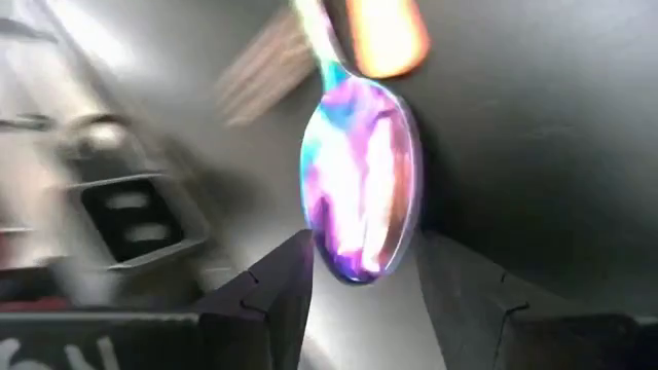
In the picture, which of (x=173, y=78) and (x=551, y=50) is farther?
(x=173, y=78)

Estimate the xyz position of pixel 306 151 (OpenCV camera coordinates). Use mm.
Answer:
(-9, -11, 113)

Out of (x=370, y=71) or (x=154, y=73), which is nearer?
(x=370, y=71)

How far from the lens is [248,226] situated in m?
0.151

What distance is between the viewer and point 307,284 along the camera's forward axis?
0.092 meters

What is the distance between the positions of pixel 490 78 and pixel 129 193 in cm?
14.9

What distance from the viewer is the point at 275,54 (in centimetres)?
13.0

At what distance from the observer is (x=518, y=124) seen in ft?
0.305

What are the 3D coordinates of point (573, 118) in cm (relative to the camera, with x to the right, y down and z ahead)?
(6.3, -1.7, 8.7)

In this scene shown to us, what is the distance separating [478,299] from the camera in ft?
0.226

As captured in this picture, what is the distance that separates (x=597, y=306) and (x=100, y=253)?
16.3cm

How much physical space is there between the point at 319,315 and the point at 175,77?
0.130 metres

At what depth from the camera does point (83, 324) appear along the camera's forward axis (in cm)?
3.4

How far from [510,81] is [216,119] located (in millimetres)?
118

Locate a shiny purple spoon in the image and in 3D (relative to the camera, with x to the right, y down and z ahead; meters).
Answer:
[362,195], at (0.008, 0.003, 0.100)

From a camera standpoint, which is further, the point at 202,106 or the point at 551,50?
the point at 202,106

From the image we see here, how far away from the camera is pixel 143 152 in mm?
179

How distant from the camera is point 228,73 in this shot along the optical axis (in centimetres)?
14.4
